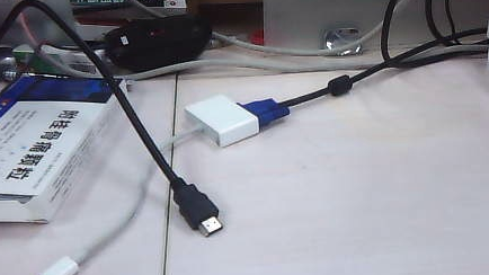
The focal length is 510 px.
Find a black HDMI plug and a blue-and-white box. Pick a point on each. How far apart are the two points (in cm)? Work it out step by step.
Black HDMI plug: pixel (197, 211), depth ≈ 33.1 cm
Blue-and-white box: pixel (11, 149), depth ≈ 37.6 cm
Gap across the image ≈ 14.8 cm
Depth gap = 37.6 − 33.1 = 4.5 cm
Straight-line distance = √(gap across the image² + depth gap²) = √(14.8² + 4.5²) = 15.5 cm
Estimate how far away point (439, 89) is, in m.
0.50
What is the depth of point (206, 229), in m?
0.33
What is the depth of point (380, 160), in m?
0.40
